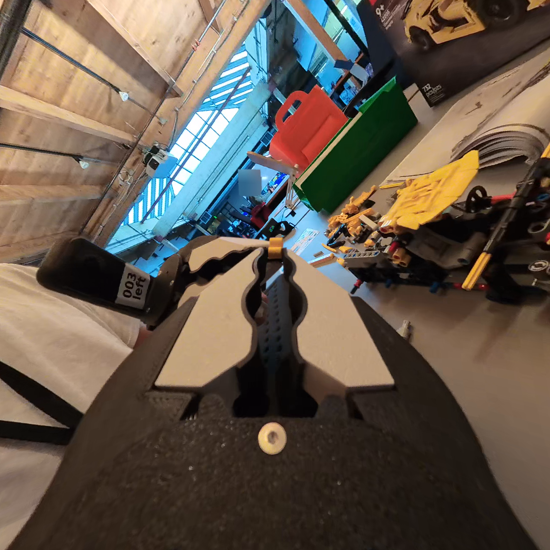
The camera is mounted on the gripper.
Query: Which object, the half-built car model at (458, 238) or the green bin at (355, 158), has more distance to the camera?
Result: the green bin
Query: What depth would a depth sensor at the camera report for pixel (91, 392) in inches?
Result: 10.6 inches
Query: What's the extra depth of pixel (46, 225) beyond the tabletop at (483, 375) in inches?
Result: 158.4 inches
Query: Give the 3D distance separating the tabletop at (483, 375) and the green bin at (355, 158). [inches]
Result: 19.9 inches
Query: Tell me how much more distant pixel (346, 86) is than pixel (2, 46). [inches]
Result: 83.3 inches
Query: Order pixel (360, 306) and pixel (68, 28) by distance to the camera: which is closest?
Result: pixel (360, 306)
